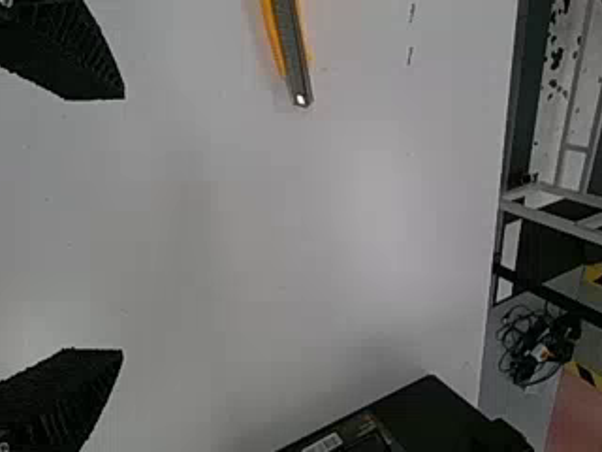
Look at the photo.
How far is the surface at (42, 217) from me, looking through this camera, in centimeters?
Along the camera's viewing axis, the surface at (42, 217) is 29.0 cm out.
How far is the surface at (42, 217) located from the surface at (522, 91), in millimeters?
The actual distance between the surface at (42, 217) and the surface at (522, 91) is close to 1694 mm.
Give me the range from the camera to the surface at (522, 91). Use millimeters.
Seen from the camera, the surface at (522, 91) lies at a depth of 1554 mm.
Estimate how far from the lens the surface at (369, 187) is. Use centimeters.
The depth of the surface at (369, 187) is 42.2 cm.
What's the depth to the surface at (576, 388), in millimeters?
In this image, the depth of the surface at (576, 388) is roughly 2719 mm.
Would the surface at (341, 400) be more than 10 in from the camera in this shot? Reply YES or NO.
YES
